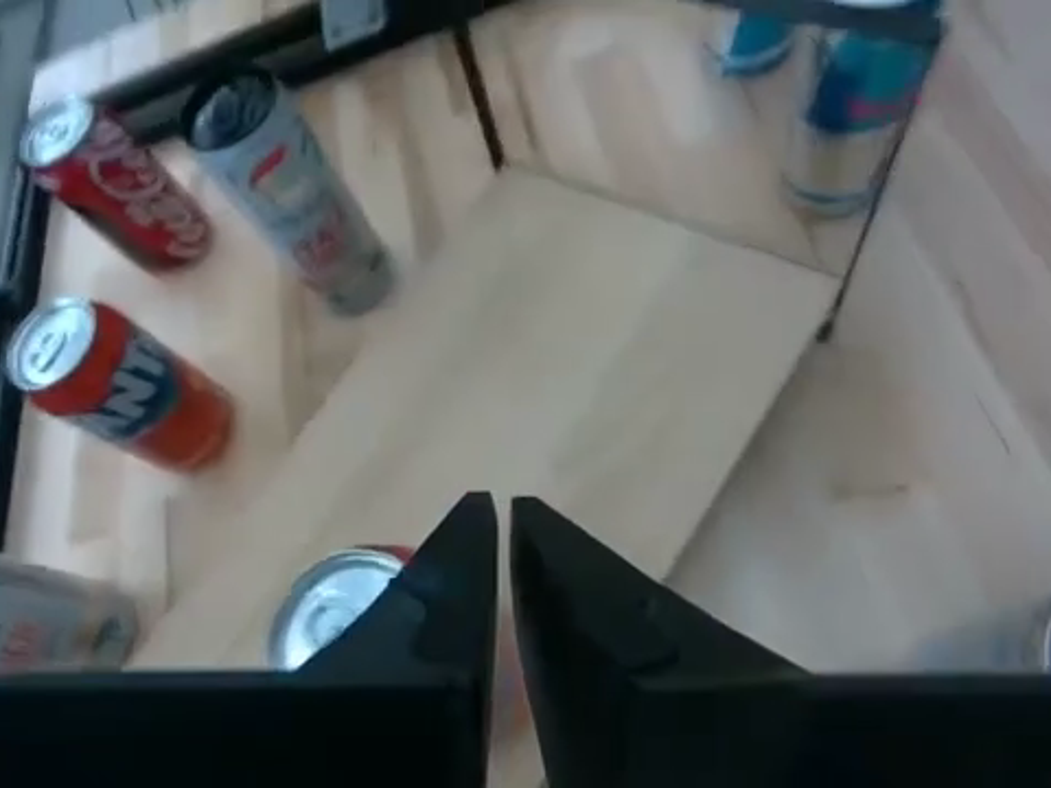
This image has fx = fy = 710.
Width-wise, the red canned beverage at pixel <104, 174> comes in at 6.1 centimetres.
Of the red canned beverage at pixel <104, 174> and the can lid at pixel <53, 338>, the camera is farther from the red canned beverage.
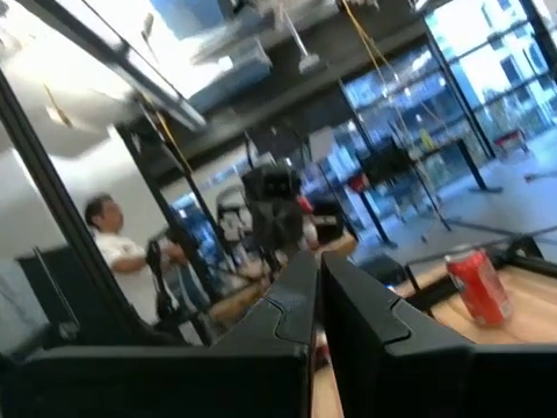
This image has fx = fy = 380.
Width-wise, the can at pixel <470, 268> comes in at 5.7 centimetres.
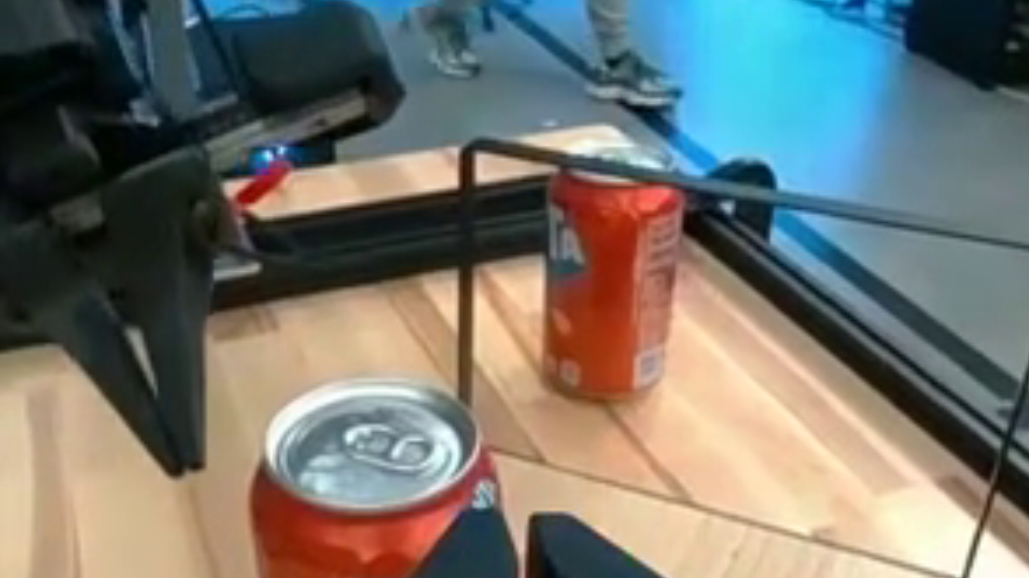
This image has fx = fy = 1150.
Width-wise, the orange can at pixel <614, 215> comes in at 6.2 centimetres.
